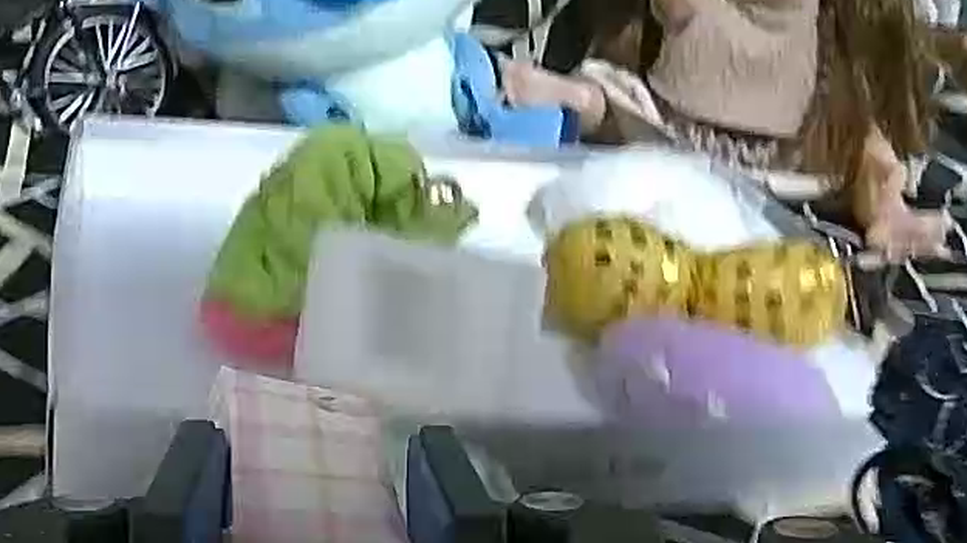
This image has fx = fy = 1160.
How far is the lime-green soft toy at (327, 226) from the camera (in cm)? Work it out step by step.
True span ≈ 8.6 cm
Edge pixels: (202, 321), (420, 157)
Span in pixels = √((420 − 202)² + (321 − 157)²) = 273 px
Depth = focal length × true span ÷ span in pixels = 1160 × 8.6 ÷ 273 = 36.5 cm
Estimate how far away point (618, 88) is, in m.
0.603
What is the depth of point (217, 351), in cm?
36.3
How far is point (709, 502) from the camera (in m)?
0.317
